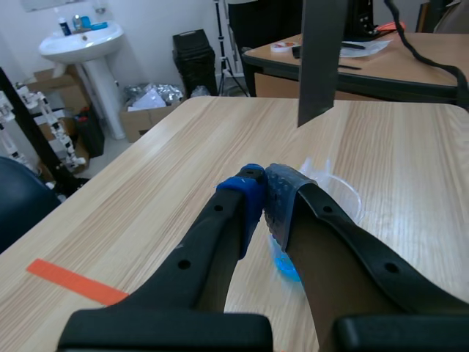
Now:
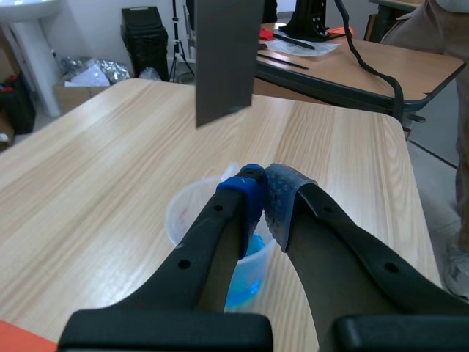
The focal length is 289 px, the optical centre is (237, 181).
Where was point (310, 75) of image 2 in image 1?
[363, 74]
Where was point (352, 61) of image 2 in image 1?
[406, 55]
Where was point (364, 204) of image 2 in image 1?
[434, 192]
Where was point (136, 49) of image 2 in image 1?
[187, 70]
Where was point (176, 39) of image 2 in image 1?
[223, 56]
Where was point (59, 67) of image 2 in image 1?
[122, 94]
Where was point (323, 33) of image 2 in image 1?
[372, 31]
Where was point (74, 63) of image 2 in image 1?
[134, 90]
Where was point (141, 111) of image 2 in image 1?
[209, 124]
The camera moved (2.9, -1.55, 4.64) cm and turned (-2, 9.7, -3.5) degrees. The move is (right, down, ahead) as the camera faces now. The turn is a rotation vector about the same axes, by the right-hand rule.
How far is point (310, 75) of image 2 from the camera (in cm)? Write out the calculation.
Match in image 1: (363, 74)
Lens distortion: small
Without the rotation = (363, 74) rotated by (2, -9.7, 3.5) degrees = (316, 75)
Disparity in x = 316 - 310 = 6 px, too small to triangulate
Estimated depth ≈ 65.5 cm
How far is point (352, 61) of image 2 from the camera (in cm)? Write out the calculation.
Match in image 1: (406, 55)
Lens distortion: small
Without the rotation = (406, 55) rotated by (2, -9.7, 3.5) degrees = (355, 62)
Disparity in x = 355 - 352 = 3 px, too small to triangulate
Estimated depth ≈ 74.0 cm
